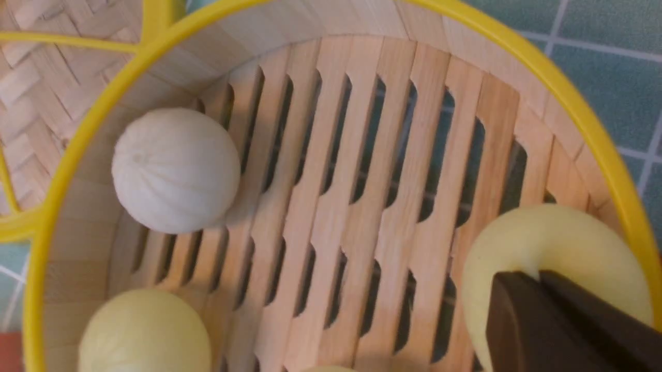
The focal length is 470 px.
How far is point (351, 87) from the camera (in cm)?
20.0
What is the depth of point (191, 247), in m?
0.21
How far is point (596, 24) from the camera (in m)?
0.19
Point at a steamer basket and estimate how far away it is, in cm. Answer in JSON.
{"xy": [318, 280], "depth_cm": 19.3}
